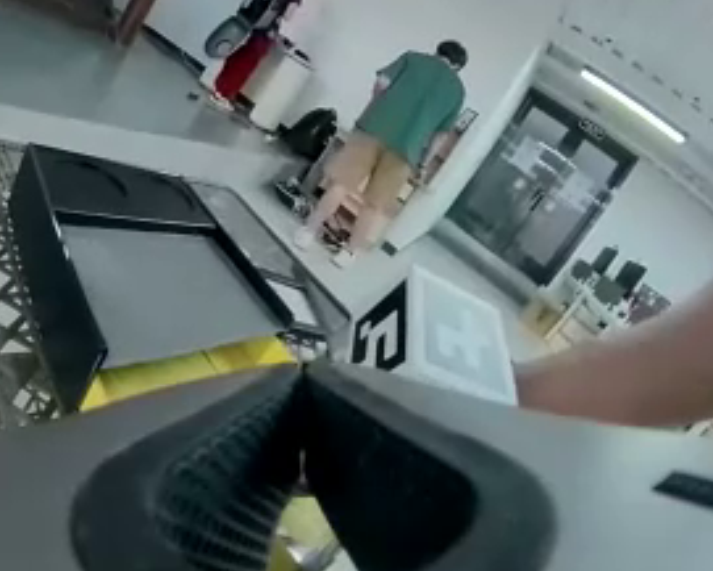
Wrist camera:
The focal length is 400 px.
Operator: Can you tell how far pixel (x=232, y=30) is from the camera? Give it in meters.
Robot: Roughly 2.722 m from the viewpoint.
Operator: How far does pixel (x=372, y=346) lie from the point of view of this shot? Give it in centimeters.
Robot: The depth is 21.0 cm.
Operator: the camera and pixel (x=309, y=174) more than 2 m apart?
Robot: yep
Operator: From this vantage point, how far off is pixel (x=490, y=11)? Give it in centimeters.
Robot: Roughly 287.6 cm.
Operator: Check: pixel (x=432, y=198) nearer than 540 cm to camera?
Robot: yep
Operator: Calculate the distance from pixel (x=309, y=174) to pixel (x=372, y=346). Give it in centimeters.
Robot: I get 330.2 cm.
